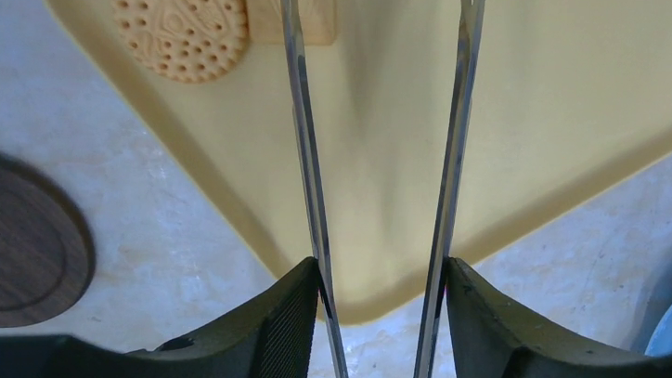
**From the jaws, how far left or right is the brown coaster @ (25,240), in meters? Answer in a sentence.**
Laterally, the brown coaster @ (25,240) lies away from the gripper tips by 0.165 meters to the left.

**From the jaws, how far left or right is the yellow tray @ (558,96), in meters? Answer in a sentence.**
Laterally, the yellow tray @ (558,96) lies away from the gripper tips by 0.088 meters to the right.

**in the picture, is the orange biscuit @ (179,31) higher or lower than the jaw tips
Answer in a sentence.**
In the picture, the orange biscuit @ (179,31) appears higher than the jaw tips.

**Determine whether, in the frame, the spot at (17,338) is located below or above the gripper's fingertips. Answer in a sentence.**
In the frame, the spot at (17,338) is below the gripper's fingertips.

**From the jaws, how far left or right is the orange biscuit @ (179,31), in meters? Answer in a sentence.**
Laterally, the orange biscuit @ (179,31) lies away from the gripper tips by 0.079 meters to the left.

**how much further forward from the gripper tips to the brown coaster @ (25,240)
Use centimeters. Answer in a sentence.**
For the fingertips to be even with the brown coaster @ (25,240), the arm must advance 2.8 centimeters.

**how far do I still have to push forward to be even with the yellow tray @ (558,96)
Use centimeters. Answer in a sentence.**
Only counting the approach direction, the yellow tray @ (558,96) is forward of the fingertip plane by 9.4 centimeters.

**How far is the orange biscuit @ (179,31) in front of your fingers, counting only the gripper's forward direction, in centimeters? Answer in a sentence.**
Measured along the approach axis, the fingertips are short of the orange biscuit @ (179,31) by 7.3 centimeters.

